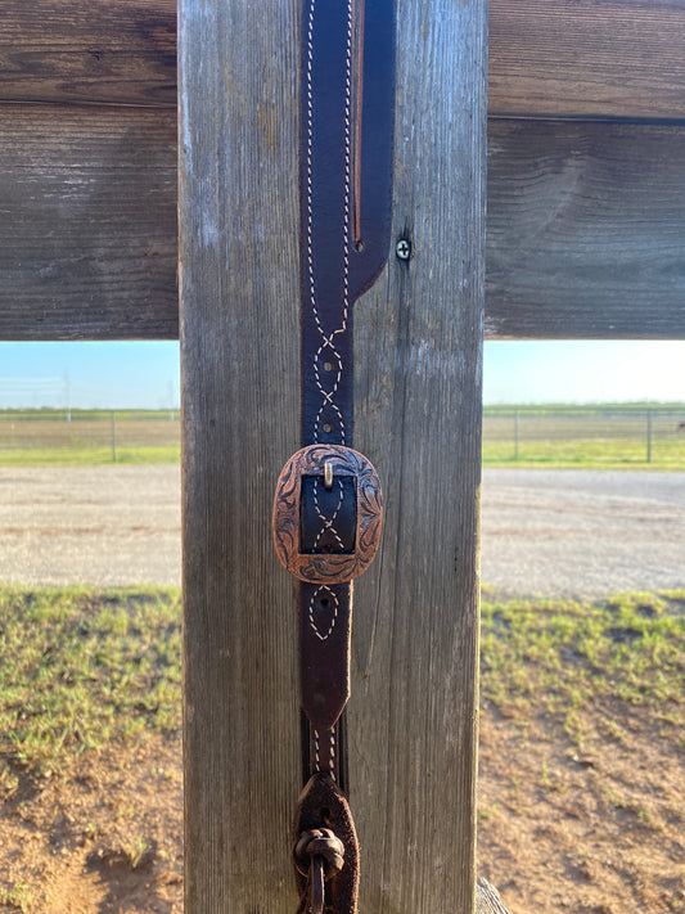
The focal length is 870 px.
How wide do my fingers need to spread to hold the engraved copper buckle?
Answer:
The true width of the engraved copper buckle is 1.5 in.
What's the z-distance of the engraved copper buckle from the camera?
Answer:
The distance between the lens and the engraved copper buckle is 12.3 in.
